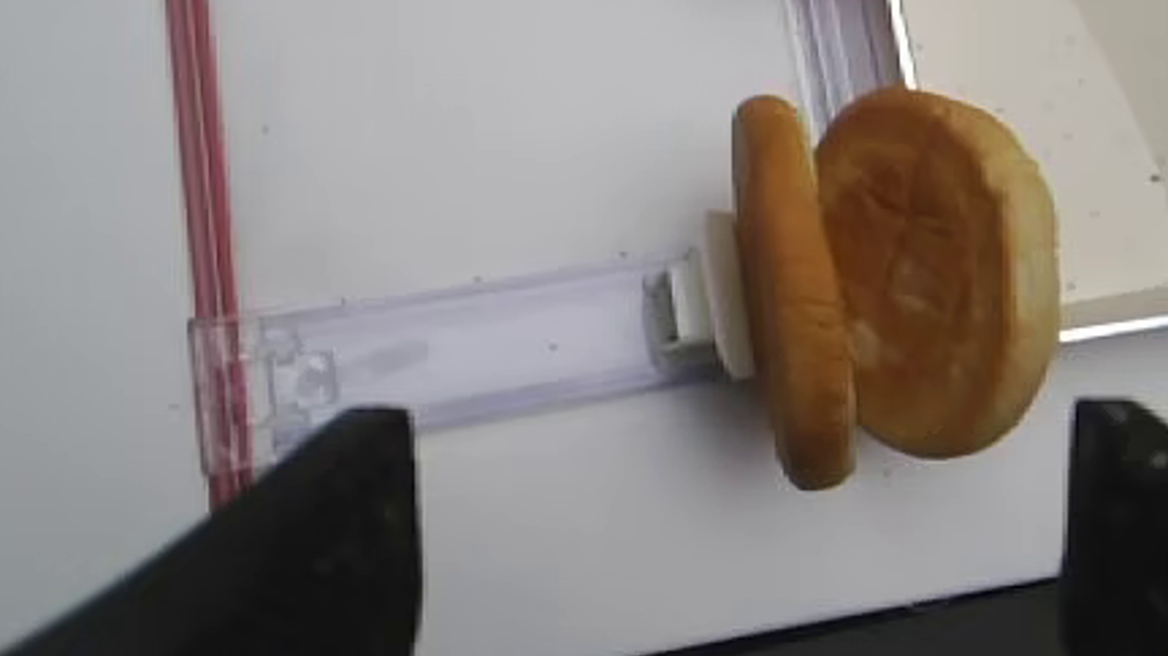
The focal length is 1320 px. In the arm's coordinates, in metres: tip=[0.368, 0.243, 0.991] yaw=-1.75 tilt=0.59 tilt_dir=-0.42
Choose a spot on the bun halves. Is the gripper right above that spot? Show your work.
Bun halves: at (909, 280)
Spot straight below the gripper: (590, 473)
Gap right in the picture ≈ 0.071 m
Gap up in the picture ≈ 0.044 m
Picture right, in the arm's axes = (cos(yaw), sin(yaw)) = (cos(-1.75), sin(-1.75)) = (-0.178, -0.984)
Picture up, in the arm's axes = (-sin(yaw), cos(yaw)) = (0.984, -0.178)
Move = gap right × picture right + gap up × picture up = 0.071 × (-0.178, -0.984) + 0.044 × (0.984, -0.178) = (0.031, -0.078) m
Goal = tip + move = (0.368, 0.243) + (0.031, -0.078) = (0.399, 0.165) m
Length of the move = √(0.031² + (-0.078)²) = 0.084 m
Lined up (within 0.02 m)? 0.084 ≥ 0.02, so no
